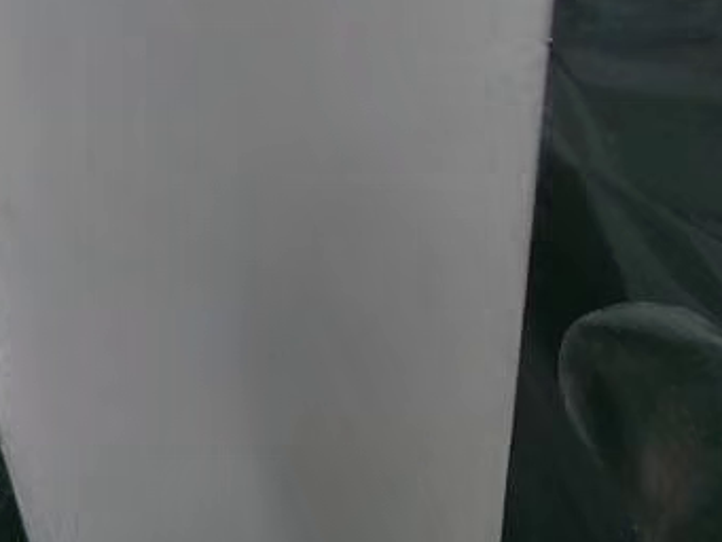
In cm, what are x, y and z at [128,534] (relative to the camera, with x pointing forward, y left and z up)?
(5.9, 1.6, -1.8)

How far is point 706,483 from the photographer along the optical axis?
0.073m

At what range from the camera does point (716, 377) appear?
79 mm

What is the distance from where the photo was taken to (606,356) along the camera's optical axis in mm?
89

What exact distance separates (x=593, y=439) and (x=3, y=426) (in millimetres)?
59

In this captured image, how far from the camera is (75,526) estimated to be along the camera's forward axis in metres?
0.060

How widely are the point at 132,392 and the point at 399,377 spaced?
0.058 ft

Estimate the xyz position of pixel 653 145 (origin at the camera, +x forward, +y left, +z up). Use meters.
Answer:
(0.330, -0.108, 0.047)

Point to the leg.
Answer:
(242, 191)

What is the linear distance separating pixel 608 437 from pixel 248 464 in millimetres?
44

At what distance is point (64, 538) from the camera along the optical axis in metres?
0.060

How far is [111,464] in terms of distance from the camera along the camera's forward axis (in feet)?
0.187

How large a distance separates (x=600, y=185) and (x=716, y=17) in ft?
0.719

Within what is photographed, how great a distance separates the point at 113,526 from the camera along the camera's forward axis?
0.059 meters

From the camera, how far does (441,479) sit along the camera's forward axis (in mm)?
62
